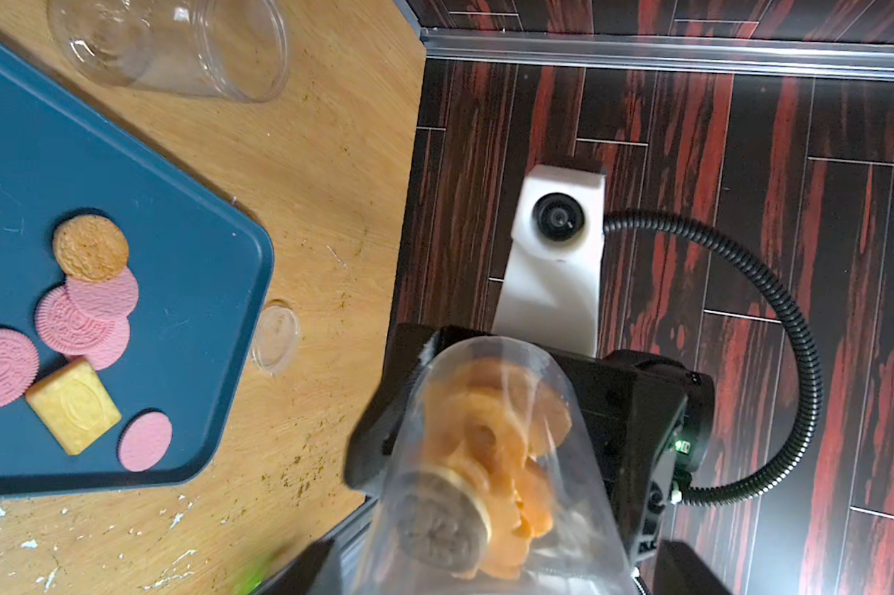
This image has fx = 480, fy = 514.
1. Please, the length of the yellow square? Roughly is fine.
5 cm
